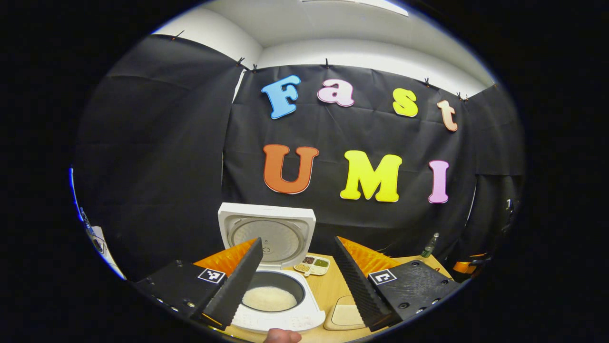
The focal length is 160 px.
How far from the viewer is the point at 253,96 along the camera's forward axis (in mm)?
867

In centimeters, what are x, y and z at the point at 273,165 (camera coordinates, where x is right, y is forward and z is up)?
(-16.5, 84.2, 5.9)

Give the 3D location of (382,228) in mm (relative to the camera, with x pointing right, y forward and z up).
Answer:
(438, 707, -335)

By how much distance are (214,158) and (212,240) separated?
22.67 inches

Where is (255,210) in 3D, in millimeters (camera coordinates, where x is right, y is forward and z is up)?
(-105, 315, -89)

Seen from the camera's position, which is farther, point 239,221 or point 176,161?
point 176,161

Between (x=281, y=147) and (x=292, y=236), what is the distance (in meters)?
0.61

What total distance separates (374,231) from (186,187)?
3.414ft

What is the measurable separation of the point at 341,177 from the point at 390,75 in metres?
0.88

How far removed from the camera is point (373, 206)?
2.417 ft

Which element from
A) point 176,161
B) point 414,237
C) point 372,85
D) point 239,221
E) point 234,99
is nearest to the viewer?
point 239,221

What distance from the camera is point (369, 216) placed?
73.3 centimetres

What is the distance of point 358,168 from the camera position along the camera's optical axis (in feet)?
2.53

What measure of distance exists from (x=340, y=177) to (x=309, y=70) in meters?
0.84

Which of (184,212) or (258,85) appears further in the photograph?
(258,85)

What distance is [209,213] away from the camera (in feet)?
2.44

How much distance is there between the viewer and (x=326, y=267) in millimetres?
559

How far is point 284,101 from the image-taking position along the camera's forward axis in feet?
2.76

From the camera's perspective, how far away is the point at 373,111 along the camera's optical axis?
2.459ft

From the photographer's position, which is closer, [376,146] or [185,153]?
[185,153]

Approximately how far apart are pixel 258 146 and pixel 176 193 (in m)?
0.56

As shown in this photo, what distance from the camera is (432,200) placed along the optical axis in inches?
23.62

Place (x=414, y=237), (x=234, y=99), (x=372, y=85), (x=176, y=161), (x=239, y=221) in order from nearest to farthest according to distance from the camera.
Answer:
(x=239, y=221) < (x=176, y=161) < (x=414, y=237) < (x=372, y=85) < (x=234, y=99)
